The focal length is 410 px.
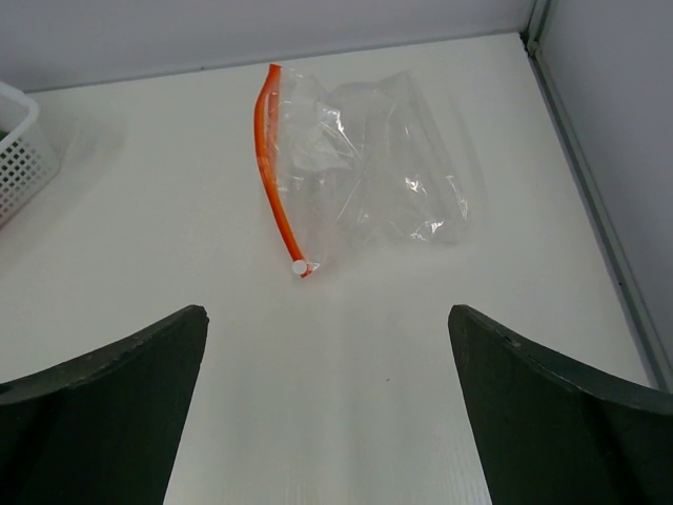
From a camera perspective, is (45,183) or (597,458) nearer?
(597,458)

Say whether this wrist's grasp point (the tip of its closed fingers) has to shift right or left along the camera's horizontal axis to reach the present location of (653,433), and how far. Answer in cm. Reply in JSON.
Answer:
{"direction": "right", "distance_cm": 4.7}

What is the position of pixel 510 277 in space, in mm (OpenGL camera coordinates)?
(194, -24, -458)

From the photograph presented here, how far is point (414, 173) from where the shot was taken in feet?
1.78

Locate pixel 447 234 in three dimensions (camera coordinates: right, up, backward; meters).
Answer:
(0.133, 0.026, -0.494)

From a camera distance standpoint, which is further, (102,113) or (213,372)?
(102,113)

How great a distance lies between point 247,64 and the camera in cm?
70.7

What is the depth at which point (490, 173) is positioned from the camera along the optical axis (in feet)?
1.73

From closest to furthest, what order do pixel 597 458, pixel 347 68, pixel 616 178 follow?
pixel 597 458 → pixel 616 178 → pixel 347 68

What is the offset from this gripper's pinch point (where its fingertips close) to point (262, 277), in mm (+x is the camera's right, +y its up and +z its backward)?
(-85, -5, -346)

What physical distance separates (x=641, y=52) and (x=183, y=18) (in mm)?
622

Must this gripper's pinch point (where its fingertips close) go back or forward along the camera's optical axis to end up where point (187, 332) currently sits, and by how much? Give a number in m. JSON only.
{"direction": "back", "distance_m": 0.019}

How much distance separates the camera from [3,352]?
0.49m

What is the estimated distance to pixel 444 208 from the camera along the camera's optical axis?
20.10 inches

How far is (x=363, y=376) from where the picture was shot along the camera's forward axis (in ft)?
1.40

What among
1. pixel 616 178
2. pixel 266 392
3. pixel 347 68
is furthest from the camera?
pixel 347 68

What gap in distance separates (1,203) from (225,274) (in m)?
0.35

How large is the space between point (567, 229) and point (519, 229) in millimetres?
53

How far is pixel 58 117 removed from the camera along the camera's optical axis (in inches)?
27.25

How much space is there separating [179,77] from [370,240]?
0.47 meters

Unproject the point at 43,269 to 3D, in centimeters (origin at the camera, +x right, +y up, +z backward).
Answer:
(-38.9, -1.8, -54.2)

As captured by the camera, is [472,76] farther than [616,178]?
Yes

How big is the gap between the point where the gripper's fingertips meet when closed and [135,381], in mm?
69

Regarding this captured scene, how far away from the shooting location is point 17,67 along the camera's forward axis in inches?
28.23

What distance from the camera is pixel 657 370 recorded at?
39.6 centimetres

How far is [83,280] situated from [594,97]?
0.69 meters

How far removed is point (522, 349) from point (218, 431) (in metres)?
0.39
